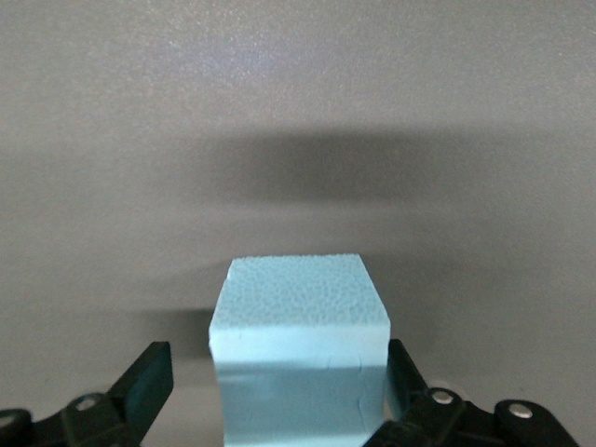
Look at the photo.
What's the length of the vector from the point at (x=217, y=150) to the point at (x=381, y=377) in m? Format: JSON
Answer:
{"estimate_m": 0.103}
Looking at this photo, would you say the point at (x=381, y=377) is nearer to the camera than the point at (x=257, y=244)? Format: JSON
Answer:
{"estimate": true}
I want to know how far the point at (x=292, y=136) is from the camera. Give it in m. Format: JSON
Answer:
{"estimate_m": 0.142}
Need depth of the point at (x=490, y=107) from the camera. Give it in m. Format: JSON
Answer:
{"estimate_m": 0.140}
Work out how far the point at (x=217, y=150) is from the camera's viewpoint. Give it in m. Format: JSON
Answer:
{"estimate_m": 0.143}
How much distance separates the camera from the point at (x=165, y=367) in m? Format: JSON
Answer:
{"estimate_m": 0.145}
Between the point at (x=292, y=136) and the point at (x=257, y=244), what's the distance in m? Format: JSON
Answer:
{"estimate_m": 0.048}
